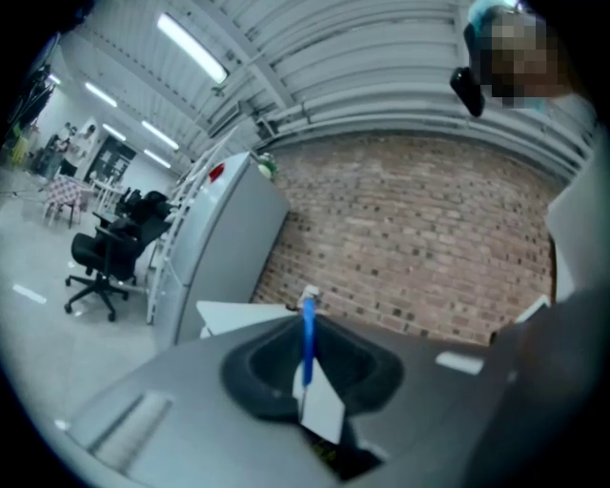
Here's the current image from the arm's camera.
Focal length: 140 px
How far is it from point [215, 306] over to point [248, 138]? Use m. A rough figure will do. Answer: 2.42 m
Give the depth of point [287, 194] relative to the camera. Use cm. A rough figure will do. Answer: 135 cm
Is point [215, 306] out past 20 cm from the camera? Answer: yes
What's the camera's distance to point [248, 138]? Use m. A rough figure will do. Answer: 1.87 m
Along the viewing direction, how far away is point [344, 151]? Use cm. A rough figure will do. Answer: 121 cm
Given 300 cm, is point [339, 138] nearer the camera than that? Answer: yes
